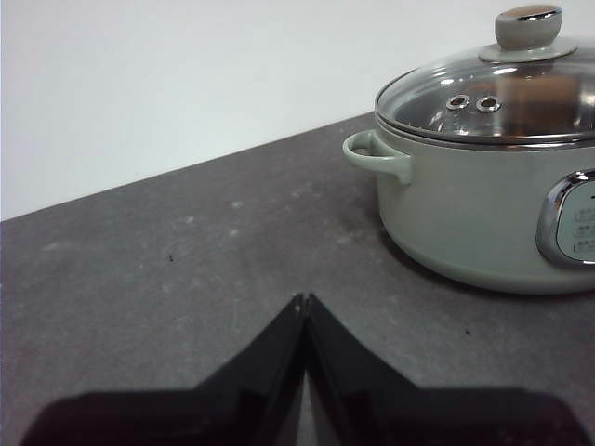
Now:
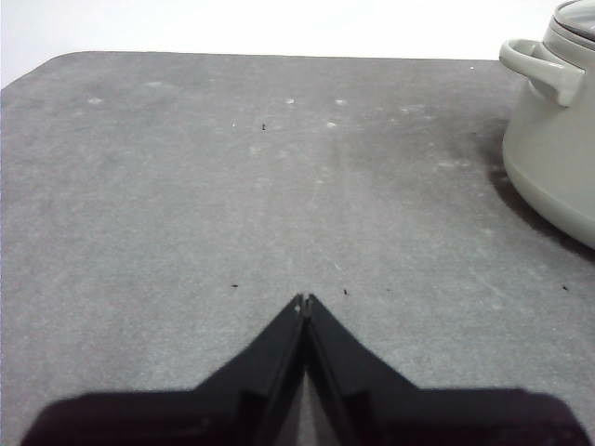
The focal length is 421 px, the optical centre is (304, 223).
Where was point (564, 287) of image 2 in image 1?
[467, 332]
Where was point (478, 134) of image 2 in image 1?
[362, 198]
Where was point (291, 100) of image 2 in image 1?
[191, 218]
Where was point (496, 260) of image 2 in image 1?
[407, 326]
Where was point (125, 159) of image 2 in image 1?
[41, 346]
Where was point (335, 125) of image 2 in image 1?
[237, 232]
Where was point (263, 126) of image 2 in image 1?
[170, 257]
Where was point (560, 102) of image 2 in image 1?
[402, 183]
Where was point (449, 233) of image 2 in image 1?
[362, 313]
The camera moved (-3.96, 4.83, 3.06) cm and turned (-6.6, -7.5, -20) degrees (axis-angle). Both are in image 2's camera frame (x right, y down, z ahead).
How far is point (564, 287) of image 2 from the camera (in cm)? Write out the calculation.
In image 1: (467, 332)
Lens distortion: small
Corrected for the turn = (467, 332) rotated by (6.6, 7.5, 20) degrees = (486, 346)
Disparity in x = 486 − 564 = -78 px
Pixels from centre = 486 − 304 = 182 px
Depth = (focal length × move right − pixels from centre × move ahead) ÷ disparity = (421 × (-3.96) − 182 × 3.06) ÷ (-78) = (-1667.16 − 556.92) ÷ (-78) = -2224.08 ÷ (-78) = 28.5 cm
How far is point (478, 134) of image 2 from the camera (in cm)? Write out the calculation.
In image 1: (362, 198)
Lens distortion: small
Corrected for the turn = (362, 198) rotated by (6.6, 7.5, 20) degrees = (433, 180)
Disparity in y = 180 − 134 = 46 px
Pixels from centre = 180 − 223 = -43 px
Depth = (focal length × move down − pixels from centre × move ahead) ÷ disparity = (421 × 4.83 − (-43) × 3.06) ÷ 46 = (2033.43 − (-131.58)) ÷ 46 = 2165.01 ÷ 46 = 47.1 cm
